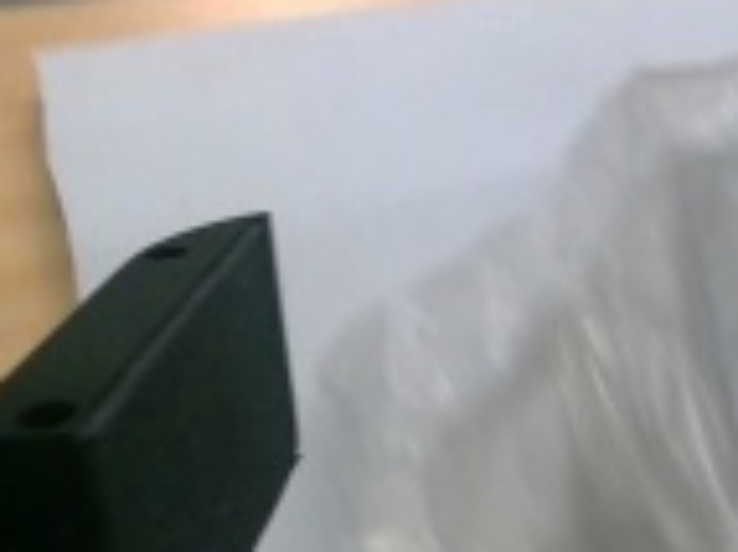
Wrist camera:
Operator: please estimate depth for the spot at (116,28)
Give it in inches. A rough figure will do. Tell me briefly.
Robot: Relative to the camera, the spot at (116,28) sits at a depth of 19in.
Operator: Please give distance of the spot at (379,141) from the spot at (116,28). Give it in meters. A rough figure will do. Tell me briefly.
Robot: Going straight from the spot at (379,141) to the spot at (116,28) covers 0.14m.
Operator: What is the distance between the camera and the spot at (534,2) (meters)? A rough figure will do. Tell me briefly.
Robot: The z-distance from the camera to the spot at (534,2) is 0.48m.
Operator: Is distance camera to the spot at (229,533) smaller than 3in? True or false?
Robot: false
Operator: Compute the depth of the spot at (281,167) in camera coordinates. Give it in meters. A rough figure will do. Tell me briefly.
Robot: The camera sees the spot at (281,167) at a depth of 0.41m.
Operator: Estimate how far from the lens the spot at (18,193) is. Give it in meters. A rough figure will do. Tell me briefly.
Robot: Measured from the camera, the spot at (18,193) is 0.43m away.
